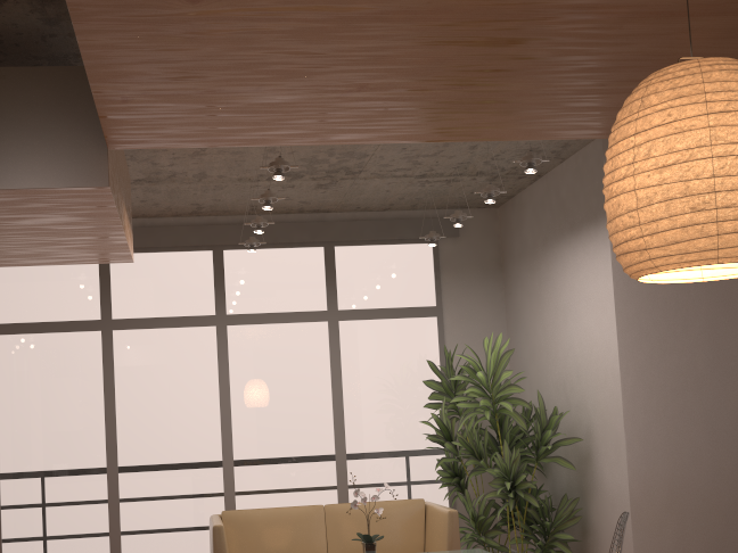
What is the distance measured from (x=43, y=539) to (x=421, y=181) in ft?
14.6

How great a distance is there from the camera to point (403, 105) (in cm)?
431

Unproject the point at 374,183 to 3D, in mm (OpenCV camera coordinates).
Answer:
(37, -753, 8310)

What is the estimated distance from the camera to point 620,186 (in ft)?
7.14

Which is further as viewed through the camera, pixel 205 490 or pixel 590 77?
pixel 205 490

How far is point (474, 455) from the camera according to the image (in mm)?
7796

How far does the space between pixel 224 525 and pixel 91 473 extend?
5.55 ft

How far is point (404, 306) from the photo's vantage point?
9.31 meters

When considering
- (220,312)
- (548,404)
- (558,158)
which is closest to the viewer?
(558,158)

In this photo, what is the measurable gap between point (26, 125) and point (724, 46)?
2.96m

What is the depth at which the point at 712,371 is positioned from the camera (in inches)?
176

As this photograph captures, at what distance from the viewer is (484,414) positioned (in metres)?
7.48

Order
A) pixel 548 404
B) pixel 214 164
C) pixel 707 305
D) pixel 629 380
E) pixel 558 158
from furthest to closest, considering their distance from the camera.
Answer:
pixel 548 404, pixel 558 158, pixel 214 164, pixel 629 380, pixel 707 305

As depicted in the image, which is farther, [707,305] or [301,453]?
[301,453]

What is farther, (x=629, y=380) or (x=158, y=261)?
(x=158, y=261)

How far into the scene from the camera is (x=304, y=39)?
3495 millimetres

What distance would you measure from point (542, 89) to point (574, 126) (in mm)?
643

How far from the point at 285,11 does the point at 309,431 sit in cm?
616

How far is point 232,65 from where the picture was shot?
3686mm

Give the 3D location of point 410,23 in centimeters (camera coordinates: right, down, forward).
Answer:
(13, -84, 343)

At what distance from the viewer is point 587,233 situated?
7597 mm

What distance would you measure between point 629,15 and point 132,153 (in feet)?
13.8

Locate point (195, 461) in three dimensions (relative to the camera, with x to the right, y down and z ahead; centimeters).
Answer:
(-154, 164, 876)
